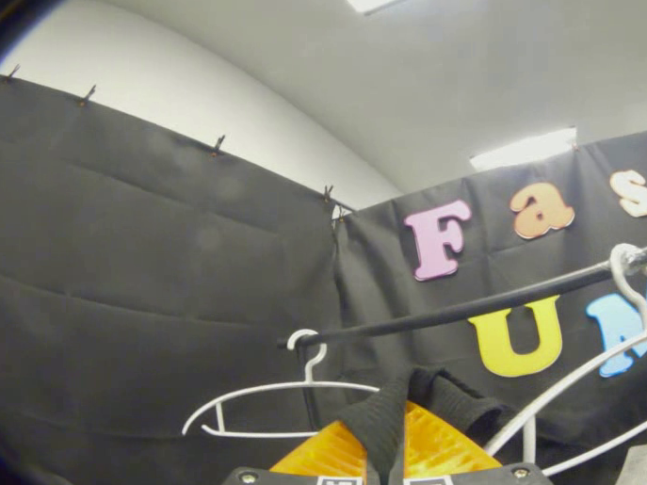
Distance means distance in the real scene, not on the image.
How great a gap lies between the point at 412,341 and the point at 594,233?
34.98 inches

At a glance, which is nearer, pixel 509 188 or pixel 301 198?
pixel 509 188

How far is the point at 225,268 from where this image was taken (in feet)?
3.457

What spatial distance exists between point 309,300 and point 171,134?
1034mm

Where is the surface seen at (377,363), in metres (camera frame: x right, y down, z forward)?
(0.207, 0.572, 1.151)

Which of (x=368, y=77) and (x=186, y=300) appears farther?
(x=368, y=77)

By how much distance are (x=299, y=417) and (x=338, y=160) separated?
2186 mm

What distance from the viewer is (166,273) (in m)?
0.878

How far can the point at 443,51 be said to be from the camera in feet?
5.572

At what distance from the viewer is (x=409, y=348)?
1.110 meters

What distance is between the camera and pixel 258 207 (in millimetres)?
1316

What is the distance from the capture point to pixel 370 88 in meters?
2.185

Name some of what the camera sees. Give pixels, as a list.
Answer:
- white wall [175,85]

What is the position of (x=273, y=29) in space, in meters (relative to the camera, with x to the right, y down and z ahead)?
(-0.480, -1.788, 1.703)

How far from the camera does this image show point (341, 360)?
1232 mm

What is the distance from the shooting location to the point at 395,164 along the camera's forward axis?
3059 millimetres

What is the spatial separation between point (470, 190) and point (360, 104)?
1.599m

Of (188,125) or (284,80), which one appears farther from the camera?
(284,80)
